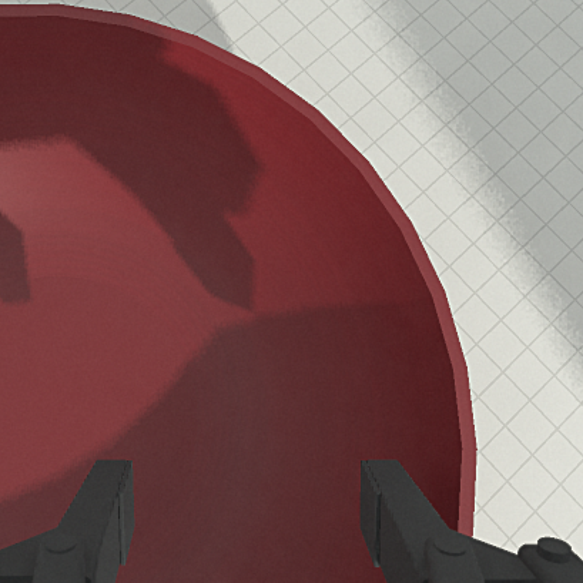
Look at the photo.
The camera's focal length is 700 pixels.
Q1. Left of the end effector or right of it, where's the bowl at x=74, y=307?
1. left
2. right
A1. 1. left

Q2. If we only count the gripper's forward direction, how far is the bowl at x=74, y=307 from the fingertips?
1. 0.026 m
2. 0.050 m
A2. 2. 0.050 m

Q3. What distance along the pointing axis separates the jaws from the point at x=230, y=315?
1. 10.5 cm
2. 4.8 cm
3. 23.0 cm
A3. 2. 4.8 cm

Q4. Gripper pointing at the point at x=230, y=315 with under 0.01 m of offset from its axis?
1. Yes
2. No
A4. 2. No

